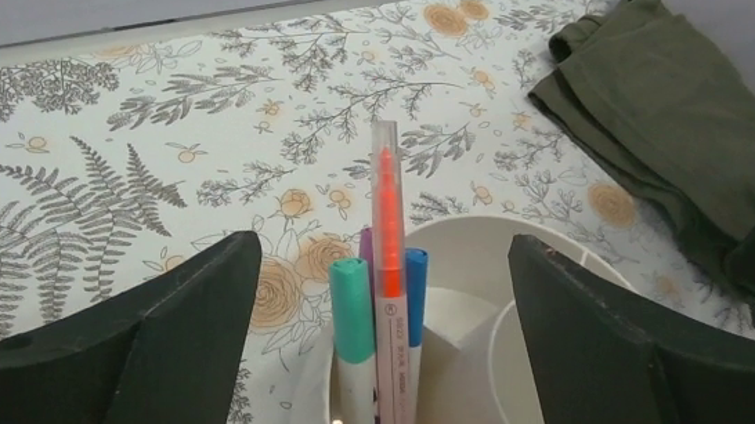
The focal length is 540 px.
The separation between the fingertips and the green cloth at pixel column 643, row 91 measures 14.3 inches.
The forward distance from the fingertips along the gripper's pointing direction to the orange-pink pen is 0.4 inches.
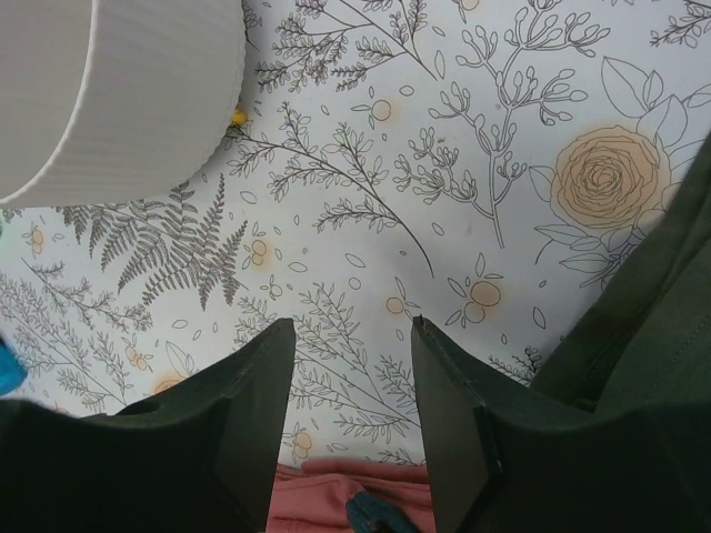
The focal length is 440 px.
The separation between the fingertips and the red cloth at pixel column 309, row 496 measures 4.7 inches.
